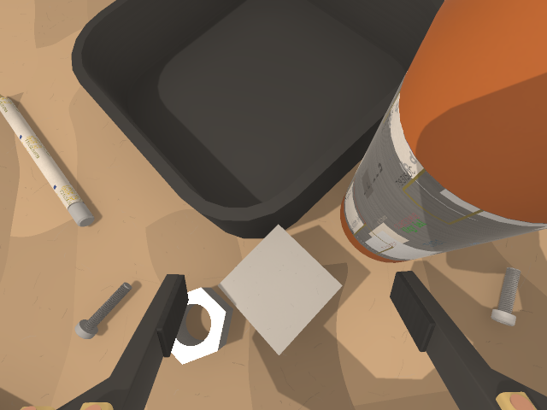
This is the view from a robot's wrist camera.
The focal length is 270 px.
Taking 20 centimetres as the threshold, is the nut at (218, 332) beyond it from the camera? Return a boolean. false
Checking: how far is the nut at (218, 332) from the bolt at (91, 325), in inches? Somewhere around 3.0 inches.
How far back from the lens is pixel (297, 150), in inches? 7.0 inches, roughly.
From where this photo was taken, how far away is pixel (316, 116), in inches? Close to 7.2 inches.
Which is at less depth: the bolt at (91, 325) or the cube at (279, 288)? The cube is nearer the lens.
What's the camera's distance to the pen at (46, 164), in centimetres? Somewhere near 18.3 centimetres.
